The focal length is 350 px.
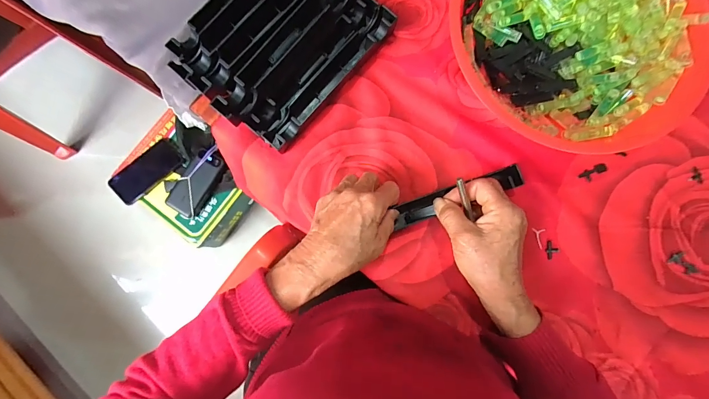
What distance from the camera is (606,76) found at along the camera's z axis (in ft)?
1.154

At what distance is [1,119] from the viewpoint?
756 mm

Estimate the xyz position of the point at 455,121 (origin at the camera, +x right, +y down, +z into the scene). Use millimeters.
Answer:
(114, -88, 392)

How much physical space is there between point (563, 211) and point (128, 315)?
40.60 inches

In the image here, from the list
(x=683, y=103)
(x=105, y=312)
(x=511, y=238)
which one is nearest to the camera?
(x=511, y=238)

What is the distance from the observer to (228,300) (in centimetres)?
29.4

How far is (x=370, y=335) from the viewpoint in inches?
12.17

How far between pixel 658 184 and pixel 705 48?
140 mm

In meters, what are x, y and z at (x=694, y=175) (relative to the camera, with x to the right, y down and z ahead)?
(0.381, -0.027, 0.388)

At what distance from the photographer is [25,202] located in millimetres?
982

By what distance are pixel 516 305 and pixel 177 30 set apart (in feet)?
1.491

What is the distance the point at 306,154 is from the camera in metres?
0.386

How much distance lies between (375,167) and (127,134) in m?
0.896

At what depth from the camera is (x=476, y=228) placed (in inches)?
12.21

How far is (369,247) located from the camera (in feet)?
0.993

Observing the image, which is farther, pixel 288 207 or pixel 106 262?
pixel 106 262

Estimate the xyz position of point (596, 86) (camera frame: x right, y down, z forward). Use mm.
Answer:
(252, -118, 361)

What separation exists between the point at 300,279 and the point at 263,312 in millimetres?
39

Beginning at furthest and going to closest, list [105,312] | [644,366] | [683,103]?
[105,312] → [644,366] → [683,103]

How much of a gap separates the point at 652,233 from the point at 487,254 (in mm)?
229

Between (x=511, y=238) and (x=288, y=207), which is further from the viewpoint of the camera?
(x=288, y=207)

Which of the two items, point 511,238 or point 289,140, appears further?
point 289,140

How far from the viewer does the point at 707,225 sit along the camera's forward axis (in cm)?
38.5
